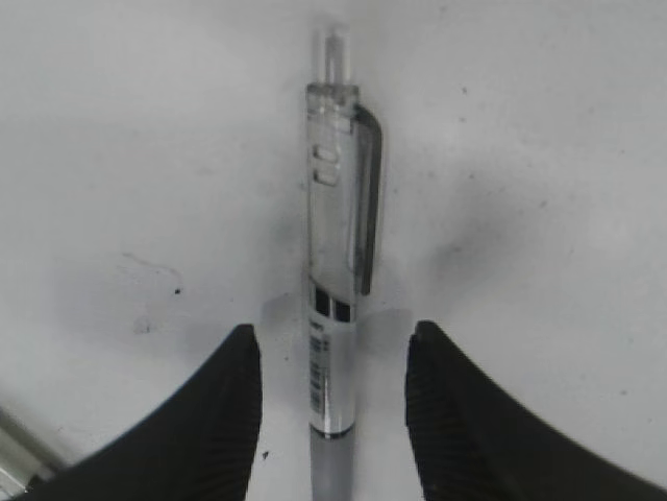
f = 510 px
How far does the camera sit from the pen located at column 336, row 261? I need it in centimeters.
11.2 cm
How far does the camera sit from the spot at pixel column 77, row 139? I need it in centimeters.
11.1 cm
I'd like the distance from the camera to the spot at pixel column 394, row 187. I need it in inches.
4.5 in
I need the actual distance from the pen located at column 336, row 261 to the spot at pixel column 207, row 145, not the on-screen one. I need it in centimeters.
3.8 cm
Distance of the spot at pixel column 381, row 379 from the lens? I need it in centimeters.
13.5 cm
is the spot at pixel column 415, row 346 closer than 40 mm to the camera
no
